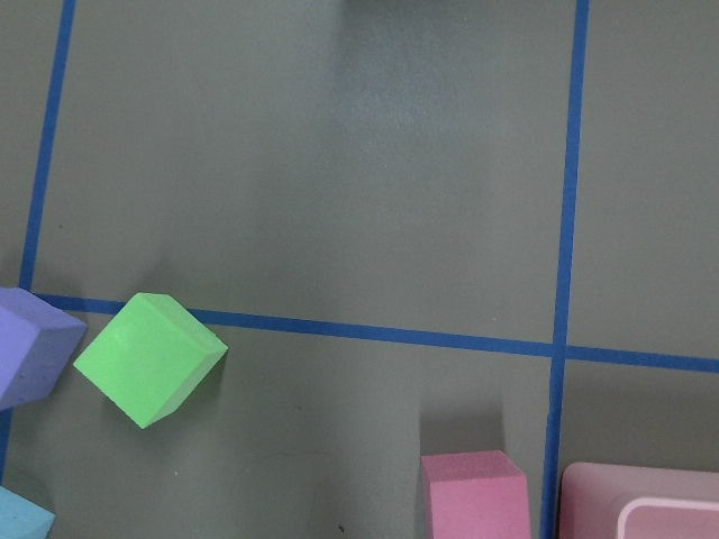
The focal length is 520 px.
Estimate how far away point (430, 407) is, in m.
0.382
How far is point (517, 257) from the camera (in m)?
0.391
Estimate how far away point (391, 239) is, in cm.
39.3
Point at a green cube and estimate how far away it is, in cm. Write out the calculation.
Location: (153, 353)
Edges: (112, 399), (189, 313)
Span in the image = √((189 - 112)² + (399 - 313)²) = 115 px
Actual span ≈ 7.5 cm
Distance = focal length · actual span / span in the image = 520 · 7.5 / 115 = 33.9 cm
